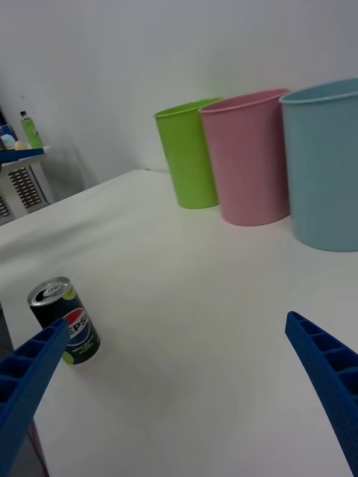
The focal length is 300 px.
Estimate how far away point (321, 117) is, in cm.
35.7
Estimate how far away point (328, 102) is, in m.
0.343
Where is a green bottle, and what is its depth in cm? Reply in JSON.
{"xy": [29, 127], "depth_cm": 162.3}
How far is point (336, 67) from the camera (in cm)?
47.1
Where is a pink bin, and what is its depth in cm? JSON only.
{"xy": [246, 146], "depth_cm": 49.3}
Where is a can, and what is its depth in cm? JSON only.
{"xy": [48, 302], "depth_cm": 32.4}
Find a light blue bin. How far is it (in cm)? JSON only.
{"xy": [321, 133], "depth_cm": 36.7}
